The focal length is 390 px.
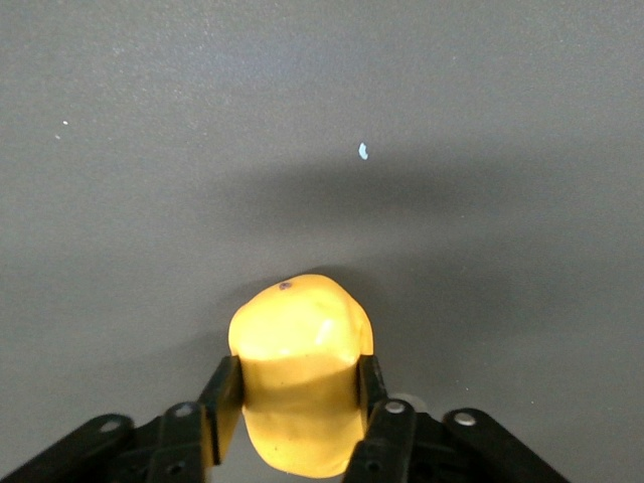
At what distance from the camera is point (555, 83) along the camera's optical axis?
16.3 centimetres

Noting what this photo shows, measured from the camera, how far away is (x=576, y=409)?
20.9 centimetres

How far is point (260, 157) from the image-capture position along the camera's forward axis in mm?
166

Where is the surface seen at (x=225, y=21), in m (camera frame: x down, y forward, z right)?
(-0.087, 0.151, -0.039)

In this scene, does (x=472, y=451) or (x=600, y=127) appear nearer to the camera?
(x=472, y=451)

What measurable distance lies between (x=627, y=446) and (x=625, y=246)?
120 millimetres

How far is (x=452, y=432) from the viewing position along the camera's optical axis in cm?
10.4

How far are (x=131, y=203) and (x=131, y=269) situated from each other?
3.0 centimetres

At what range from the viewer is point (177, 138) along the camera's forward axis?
162 millimetres

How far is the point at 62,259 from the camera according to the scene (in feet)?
0.570

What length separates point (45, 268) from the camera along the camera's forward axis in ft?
0.572

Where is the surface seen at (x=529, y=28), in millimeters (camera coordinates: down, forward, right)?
(-88, 157, 83)

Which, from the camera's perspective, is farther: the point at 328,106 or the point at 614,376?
the point at 614,376

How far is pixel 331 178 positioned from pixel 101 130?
0.097 meters

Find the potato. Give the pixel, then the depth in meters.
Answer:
(298, 322), 0.147 meters

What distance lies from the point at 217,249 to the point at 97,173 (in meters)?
0.059

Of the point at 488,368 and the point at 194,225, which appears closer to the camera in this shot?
the point at 194,225

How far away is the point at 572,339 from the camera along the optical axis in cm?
19.7
